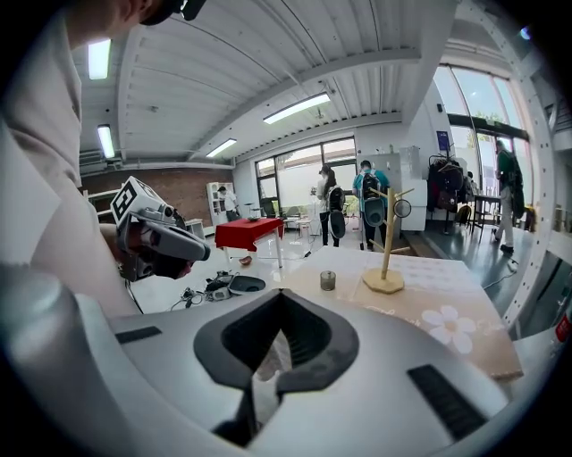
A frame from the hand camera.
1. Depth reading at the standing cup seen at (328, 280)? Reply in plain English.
The standing cup seen at (328, 280) has a depth from the camera of 0.43 m.
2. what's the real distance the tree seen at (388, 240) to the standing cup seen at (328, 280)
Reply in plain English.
A straight line from the tree seen at (388, 240) to the standing cup seen at (328, 280) would be 0.25 m long.
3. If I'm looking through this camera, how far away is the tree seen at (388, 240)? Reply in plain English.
From where the picture was taken, the tree seen at (388, 240) is about 0.39 m away.
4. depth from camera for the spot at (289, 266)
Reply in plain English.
The picture puts the spot at (289, 266) at a depth of 2.14 m.
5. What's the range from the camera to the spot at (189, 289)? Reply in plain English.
In this image, the depth of the spot at (189, 289) is roughly 1.49 m.
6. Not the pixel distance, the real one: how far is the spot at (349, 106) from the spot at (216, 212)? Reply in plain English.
The distance of the spot at (349, 106) from the spot at (216, 212) is about 4.91 m.
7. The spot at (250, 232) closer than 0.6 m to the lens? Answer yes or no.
no
